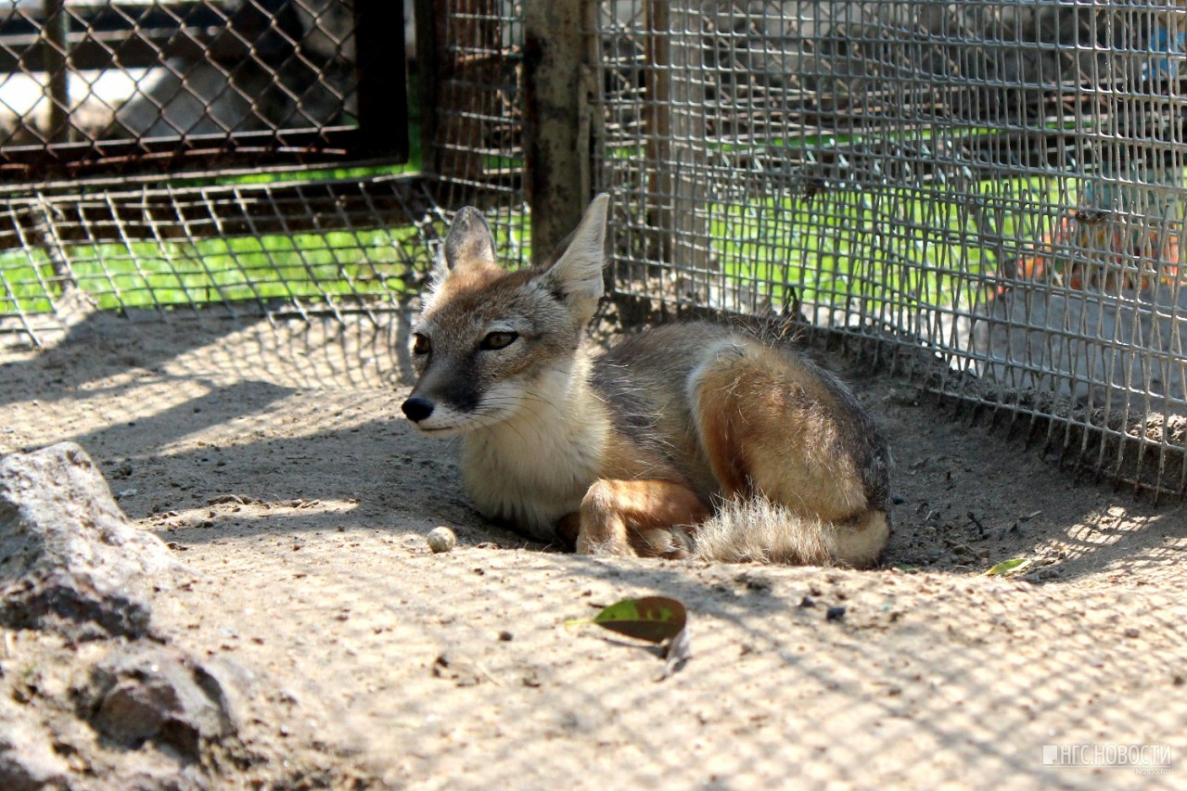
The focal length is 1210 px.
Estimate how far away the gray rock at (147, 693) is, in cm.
284.4
